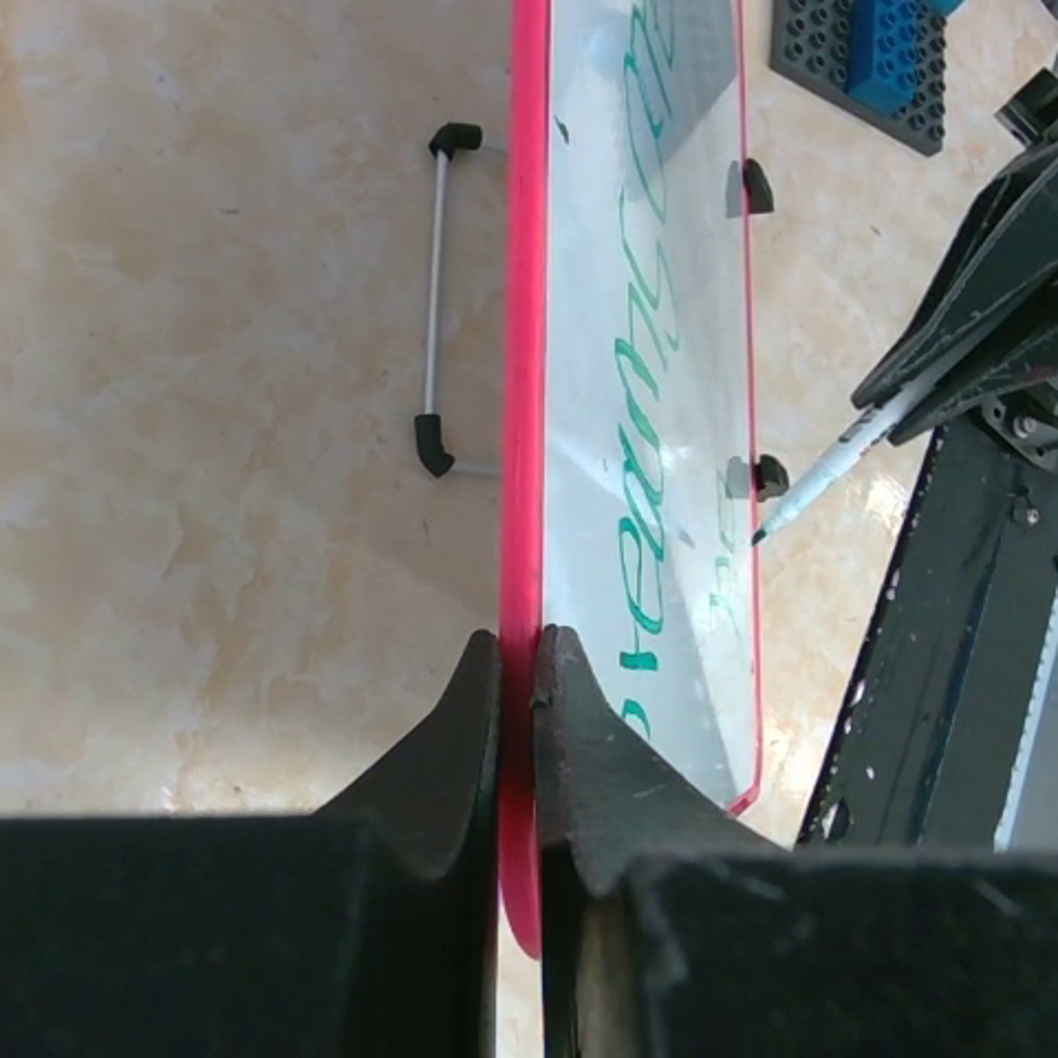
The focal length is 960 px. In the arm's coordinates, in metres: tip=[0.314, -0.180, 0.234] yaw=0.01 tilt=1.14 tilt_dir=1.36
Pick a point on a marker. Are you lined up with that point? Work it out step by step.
Marker: at (869, 430)
Where the gripper would land if lowered vertically: (269, 703)
Offset right in the image ≈ 0.159 m
Offset up in the image ≈ 0.083 m
Image right, in the arm's axes = (cos(yaw), sin(yaw)) = (cos(0.01), sin(0.01)) = (1.000, 0.010)
Image up, in the arm's axes = (-sin(yaw), cos(yaw)) = (-0.010, 1.000)
Move = offset right × image right + offset up × image up = 0.159 × (1.000, 0.010) + 0.083 × (-0.010, 1.000) = (0.158, 0.085) m
Goal = tip + move = (0.314, -0.180) + (0.158, 0.085) = (0.472, -0.095) m
Length of the move = √(0.158² + 0.085²) = 0.179 m
Lined up (within 0.02 m)? 0.179 ≥ 0.02, so no
